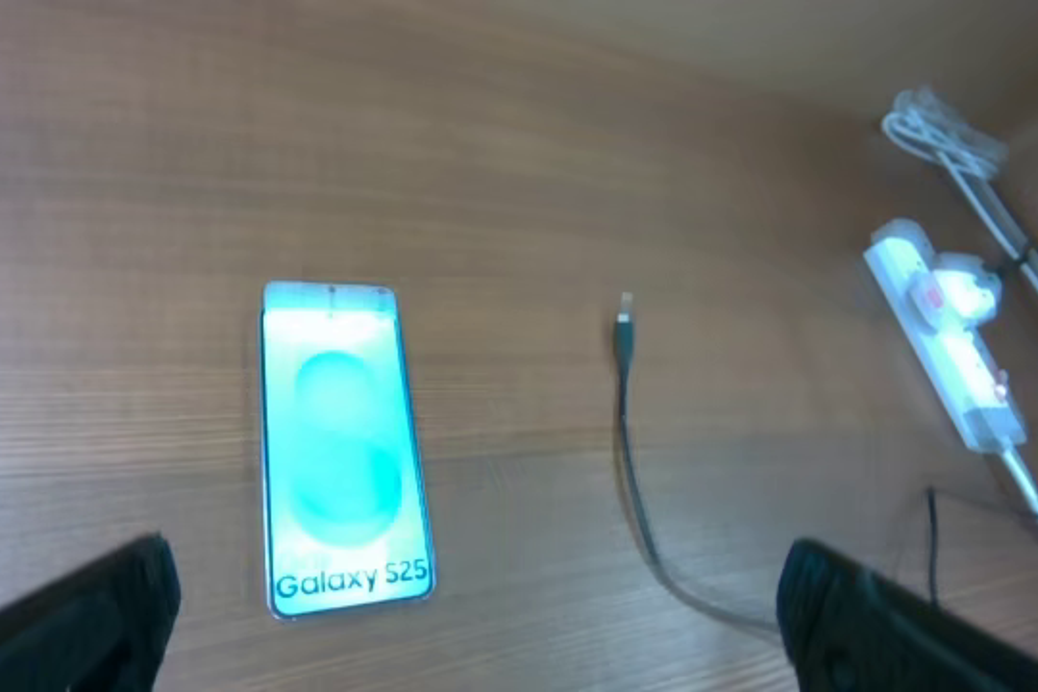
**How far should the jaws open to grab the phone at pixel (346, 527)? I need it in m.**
Around 0.071 m, I'd say.

